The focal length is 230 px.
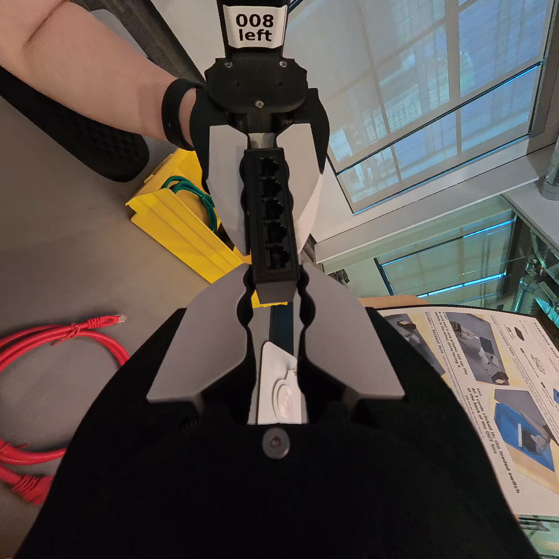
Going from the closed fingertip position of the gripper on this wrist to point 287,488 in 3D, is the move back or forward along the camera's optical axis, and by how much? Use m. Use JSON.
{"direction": "back", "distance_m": 0.101}

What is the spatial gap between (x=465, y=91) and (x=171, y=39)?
9.371 feet

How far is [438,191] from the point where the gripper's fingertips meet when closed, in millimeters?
3880

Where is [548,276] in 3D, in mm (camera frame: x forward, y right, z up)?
(3220, 3699, 46)

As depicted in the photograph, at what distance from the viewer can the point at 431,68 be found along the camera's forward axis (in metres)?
2.241

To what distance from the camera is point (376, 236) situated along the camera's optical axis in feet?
11.012

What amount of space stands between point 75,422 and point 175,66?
8.891 feet

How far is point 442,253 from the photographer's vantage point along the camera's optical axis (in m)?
4.201

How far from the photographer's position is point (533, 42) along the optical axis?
6.842 ft

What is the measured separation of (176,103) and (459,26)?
314.2 centimetres

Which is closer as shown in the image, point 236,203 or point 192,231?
point 236,203

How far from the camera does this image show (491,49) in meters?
2.129

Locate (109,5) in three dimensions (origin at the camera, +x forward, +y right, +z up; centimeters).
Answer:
(153.0, -110.8, 178.6)

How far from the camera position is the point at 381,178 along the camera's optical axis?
312.1cm

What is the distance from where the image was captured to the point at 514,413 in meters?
0.342

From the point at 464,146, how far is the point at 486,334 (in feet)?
11.285

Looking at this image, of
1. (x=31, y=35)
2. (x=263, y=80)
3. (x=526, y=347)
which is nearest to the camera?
(x=263, y=80)

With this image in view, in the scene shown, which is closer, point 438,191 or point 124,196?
point 124,196

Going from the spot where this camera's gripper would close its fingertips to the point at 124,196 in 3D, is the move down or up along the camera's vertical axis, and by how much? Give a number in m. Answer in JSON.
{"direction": "up", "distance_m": 0.117}

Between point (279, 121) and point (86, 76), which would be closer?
point (279, 121)

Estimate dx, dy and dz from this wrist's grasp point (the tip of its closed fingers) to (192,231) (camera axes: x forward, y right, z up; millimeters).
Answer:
(194, -124, 62)

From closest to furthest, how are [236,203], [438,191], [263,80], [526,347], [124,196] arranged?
[236,203]
[263,80]
[124,196]
[526,347]
[438,191]

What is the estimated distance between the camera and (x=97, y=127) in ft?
1.080

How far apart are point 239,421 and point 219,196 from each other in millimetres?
362

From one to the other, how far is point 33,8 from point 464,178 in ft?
12.959

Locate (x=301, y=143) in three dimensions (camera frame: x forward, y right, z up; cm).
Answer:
(16.2, 1.5, 9.4)

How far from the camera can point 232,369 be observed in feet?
0.230
